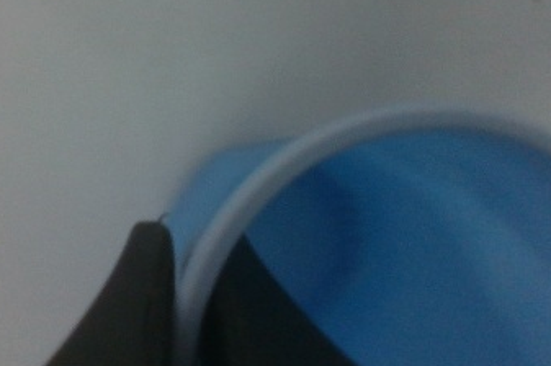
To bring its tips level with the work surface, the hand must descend 0.06 m.
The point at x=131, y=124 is 0.00 m above the work surface.
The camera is 0.18 m above the work surface.
